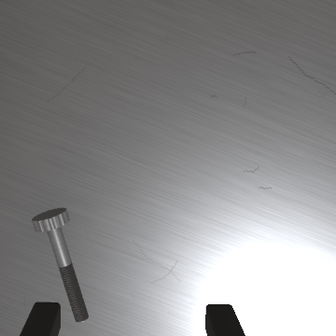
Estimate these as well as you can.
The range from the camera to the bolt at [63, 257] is 16.0 cm.
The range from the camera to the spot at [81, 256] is 16.9 cm.
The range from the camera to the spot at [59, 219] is 15.6 cm.
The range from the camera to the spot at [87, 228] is 16.7 cm.
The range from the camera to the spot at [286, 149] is 16.7 cm.
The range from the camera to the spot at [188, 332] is 17.7 cm.
